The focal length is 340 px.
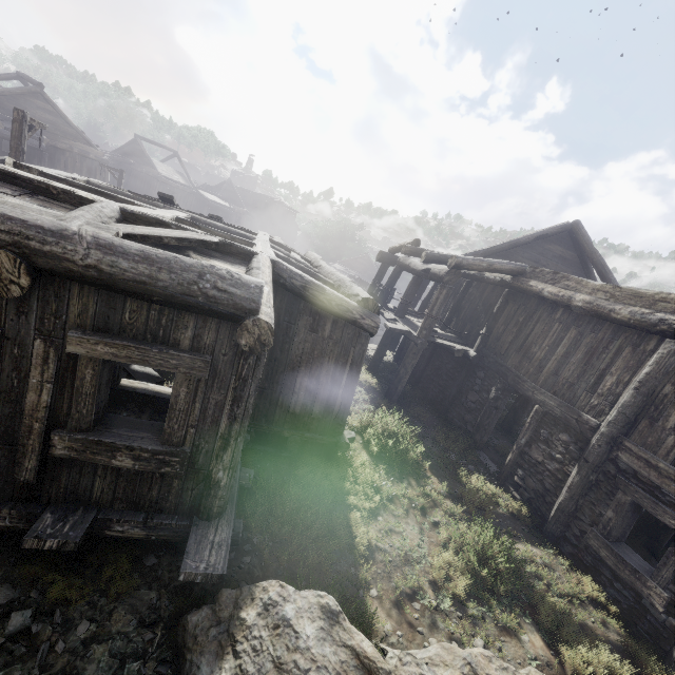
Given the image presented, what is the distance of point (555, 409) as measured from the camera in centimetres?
802

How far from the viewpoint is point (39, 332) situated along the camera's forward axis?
3275 millimetres

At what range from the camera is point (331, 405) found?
22.6 feet

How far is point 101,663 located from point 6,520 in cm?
179

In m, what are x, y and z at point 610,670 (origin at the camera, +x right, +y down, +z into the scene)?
(3.77, 4.60, 4.67)

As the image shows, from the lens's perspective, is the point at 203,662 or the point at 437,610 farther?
the point at 437,610

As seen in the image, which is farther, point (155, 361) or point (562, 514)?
point (562, 514)

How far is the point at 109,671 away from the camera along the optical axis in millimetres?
3098

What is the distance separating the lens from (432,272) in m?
11.0

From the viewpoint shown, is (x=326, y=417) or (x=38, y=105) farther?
(x=38, y=105)

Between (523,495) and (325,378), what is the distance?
5734 mm

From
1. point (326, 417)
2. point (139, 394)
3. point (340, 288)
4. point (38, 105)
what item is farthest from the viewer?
point (38, 105)

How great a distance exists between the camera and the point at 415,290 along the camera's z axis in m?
12.5

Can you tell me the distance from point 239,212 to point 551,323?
47.5 metres

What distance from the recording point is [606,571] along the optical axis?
6.14 metres

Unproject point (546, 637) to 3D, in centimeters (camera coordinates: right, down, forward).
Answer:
(307, 440, 495)

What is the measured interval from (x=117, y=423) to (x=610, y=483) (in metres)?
8.46

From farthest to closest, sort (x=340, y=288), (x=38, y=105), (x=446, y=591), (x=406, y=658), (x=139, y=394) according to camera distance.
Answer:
(x=38, y=105) > (x=340, y=288) > (x=139, y=394) > (x=446, y=591) > (x=406, y=658)

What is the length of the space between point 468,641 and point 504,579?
59.1 inches

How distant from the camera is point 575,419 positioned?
750 cm

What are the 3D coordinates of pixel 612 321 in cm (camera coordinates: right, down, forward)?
(612, -36, 752)

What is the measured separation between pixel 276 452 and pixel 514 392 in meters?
16.0

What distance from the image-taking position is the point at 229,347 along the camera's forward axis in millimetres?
3746
